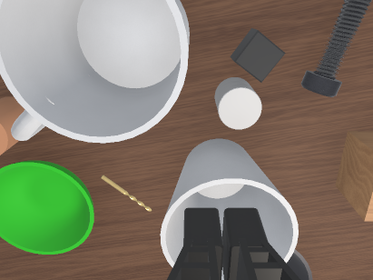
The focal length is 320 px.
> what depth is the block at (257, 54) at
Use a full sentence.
From the lens, the block at (257, 54) is about 20.1 cm away.
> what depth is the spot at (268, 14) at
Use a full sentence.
From the lens, the spot at (268, 14) is about 21.4 cm away.
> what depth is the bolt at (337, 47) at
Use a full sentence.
From the lens, the bolt at (337, 47) is about 20.2 cm away.
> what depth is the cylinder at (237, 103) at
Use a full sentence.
From the lens, the cylinder at (237, 103) is about 20.3 cm away.
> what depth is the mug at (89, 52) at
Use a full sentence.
From the lens, the mug at (89, 52) is about 22.1 cm away.
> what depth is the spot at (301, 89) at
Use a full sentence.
From the lens, the spot at (301, 89) is about 23.3 cm away.
